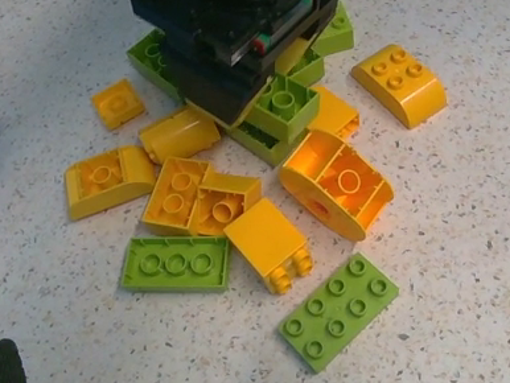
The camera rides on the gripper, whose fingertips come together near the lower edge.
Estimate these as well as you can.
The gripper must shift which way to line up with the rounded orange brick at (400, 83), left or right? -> Right
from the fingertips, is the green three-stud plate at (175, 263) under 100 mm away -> Nope
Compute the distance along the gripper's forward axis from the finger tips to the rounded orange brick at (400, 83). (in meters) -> Around 0.260 m
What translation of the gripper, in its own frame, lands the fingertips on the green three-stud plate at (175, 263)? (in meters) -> 0.057 m to the left, then 0.113 m down, then 0.187 m forward
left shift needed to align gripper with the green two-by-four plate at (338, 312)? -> Nope
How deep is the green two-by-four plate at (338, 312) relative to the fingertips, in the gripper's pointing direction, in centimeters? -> Around 15.0 cm
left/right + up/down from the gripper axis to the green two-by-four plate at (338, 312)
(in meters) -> 0.038 m to the right, then 0.117 m down
